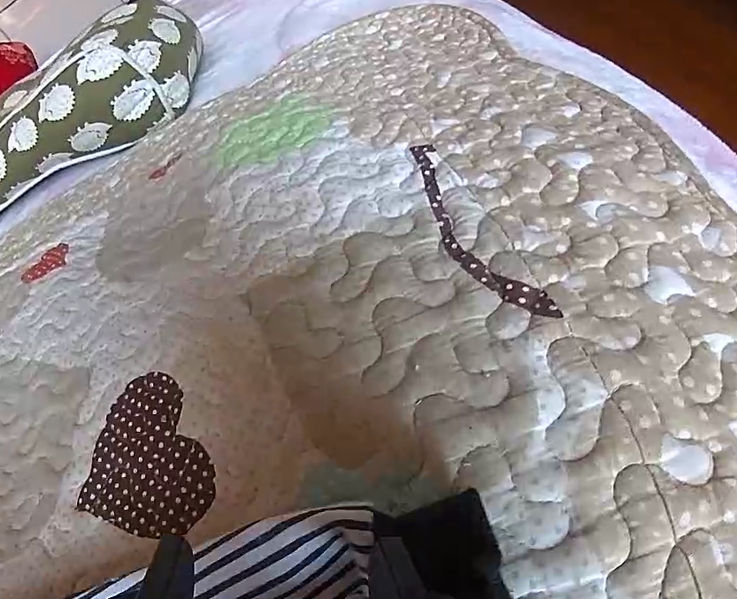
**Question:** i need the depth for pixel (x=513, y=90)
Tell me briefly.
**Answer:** About 0.208 m.

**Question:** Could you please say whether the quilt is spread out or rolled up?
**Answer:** The quilt is spread out over the bed.

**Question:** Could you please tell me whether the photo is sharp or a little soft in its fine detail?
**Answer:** A little soft and smeared

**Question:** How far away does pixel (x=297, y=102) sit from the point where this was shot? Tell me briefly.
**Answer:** Roughly 0.272 m from the viewpoint.

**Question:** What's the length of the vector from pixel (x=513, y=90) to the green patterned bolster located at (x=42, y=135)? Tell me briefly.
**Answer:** Approximately 0.337 m.

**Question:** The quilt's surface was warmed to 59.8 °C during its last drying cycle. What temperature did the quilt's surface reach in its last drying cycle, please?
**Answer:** 59.8 °C

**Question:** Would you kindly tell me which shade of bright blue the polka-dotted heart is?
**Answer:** It's dark brown, not blue

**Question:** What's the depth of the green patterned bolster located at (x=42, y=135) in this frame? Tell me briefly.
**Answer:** Roughly 0.354 m from the viewpoint.

